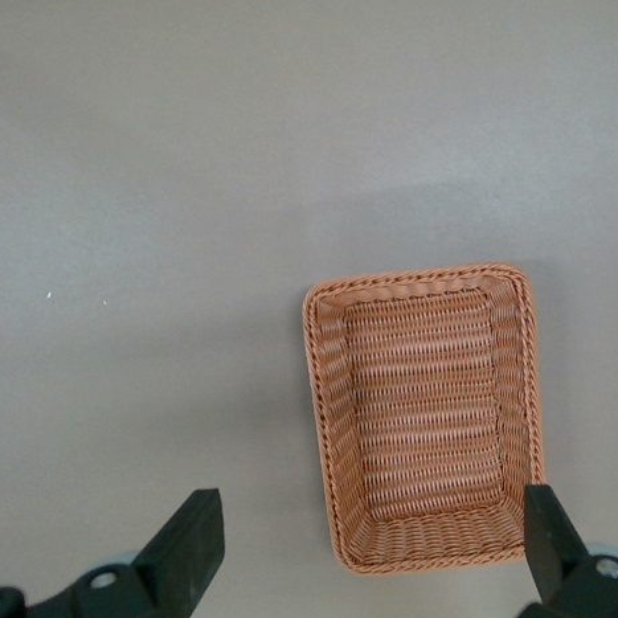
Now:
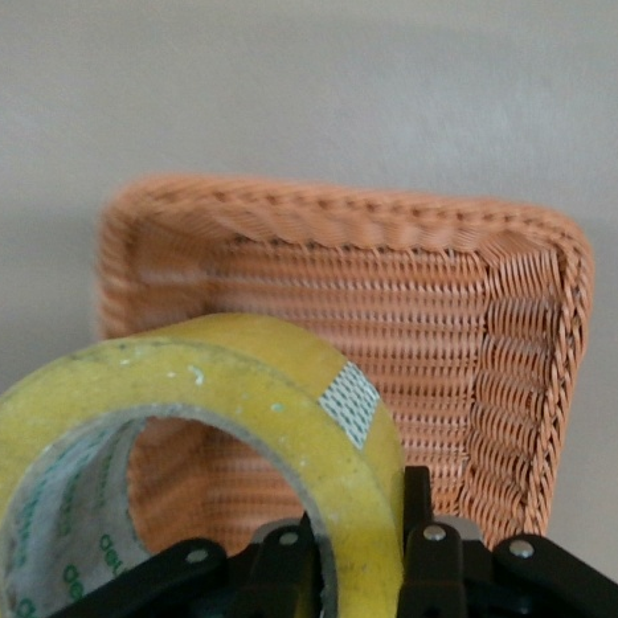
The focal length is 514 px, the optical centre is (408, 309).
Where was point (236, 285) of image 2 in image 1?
[360, 326]
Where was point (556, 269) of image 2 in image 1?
[513, 289]
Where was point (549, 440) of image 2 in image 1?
[530, 376]
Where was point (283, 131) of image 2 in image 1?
[371, 247]
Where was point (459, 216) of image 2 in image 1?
[460, 273]
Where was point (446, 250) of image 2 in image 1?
[461, 289]
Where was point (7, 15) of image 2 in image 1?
[245, 222]
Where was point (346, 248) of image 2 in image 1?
[410, 298]
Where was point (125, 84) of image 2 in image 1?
[296, 240]
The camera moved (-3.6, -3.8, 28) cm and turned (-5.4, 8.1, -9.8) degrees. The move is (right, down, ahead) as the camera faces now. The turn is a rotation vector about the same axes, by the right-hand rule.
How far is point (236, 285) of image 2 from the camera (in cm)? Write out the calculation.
In image 1: (360, 326)
Lens distortion: small
Corrected for the turn = (360, 326) rotated by (5.4, -8.1, 9.8) degrees = (287, 263)
Disparity in x = 287 - 236 = 51 px
Pixels from centre = 287 - 408 = -121 px
Depth = (focal length * move right - pixels from centre * move ahead) / disparity = (514 * (-3.6) - (-121) * 28) / 51 = (-1850.4 - (-3388)) / 51 = 1537.6 / 51 = 30.1 cm
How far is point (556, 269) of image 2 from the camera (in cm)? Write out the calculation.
In image 1: (513, 289)
Lens distortion: small
Corrected for the turn = (513, 289) rotated by (5.4, -8.1, 9.8) degrees = (446, 253)
Disparity in x = 446 - 556 = -110 px
Pixels from centre = 446 - 408 = 38 px
Depth = (focal length * move right - pixels from centre * move ahead) / disparity = (514 * (-3.6) - 38 * 28) / (-110) = (-1850.4 - 1064) / (-110) = -2914.4 / (-110) = 26.5 cm
